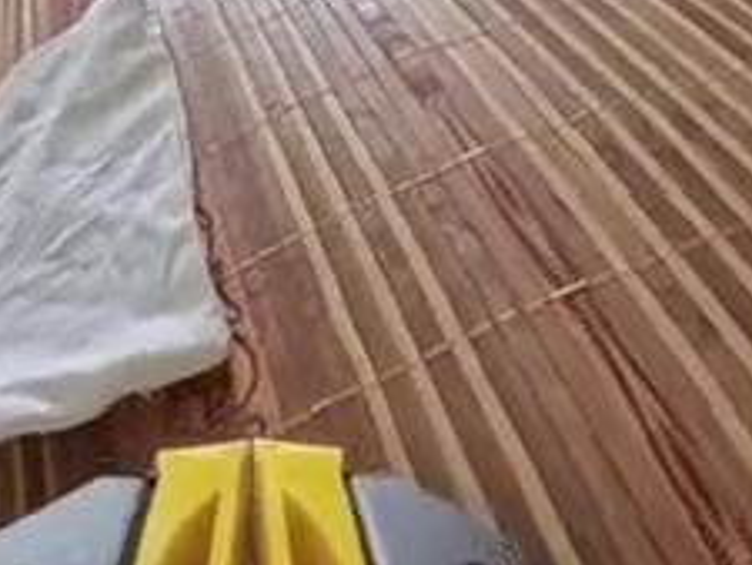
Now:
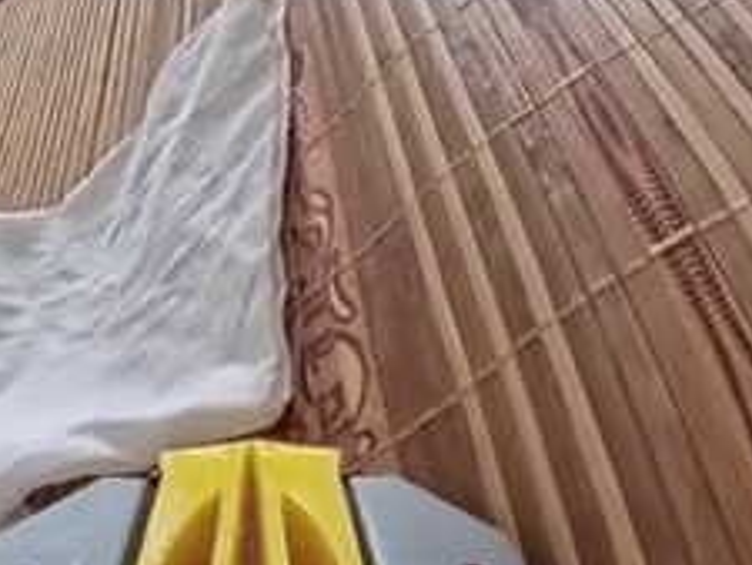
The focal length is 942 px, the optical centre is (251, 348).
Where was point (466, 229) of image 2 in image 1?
[369, 259]
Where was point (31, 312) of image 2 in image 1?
out of view
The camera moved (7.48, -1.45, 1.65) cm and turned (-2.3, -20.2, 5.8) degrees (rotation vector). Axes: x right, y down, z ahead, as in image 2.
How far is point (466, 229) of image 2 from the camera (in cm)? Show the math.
Match in image 1: (369, 259)
Lens distortion: small
With the camera's turn undone = (369, 259) rotated by (2.3, 20.2, -5.8) degrees = (726, 177)
Parallax in x = 726 − 466 = 260 px
Pixels from centre = 726 − 251 = 475 px
Depth = (focal length × move right − pixels from centre × move ahead) ÷ parallax = (942 × 7.48 − 475 × 1.65) ÷ 260 = (7046.16 − 783.75) ÷ 260 = 6262.41 ÷ 260 = 24.1 cm
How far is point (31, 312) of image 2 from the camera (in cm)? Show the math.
Match in image 1: out of view, so can't triangulate
Depth by eye ≈ 46.0 cm
